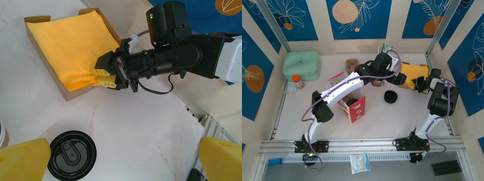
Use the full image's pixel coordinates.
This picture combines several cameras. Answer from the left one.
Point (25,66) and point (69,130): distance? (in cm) Around 18.4 cm.
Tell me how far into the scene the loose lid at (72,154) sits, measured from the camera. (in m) That's 0.289 m.
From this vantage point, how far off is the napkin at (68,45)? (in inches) About 14.6 in from the camera.
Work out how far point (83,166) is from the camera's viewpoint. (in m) It's about 0.287 m away.
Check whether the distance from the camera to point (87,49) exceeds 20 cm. Yes.
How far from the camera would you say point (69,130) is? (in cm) I'd say 33.4 cm.
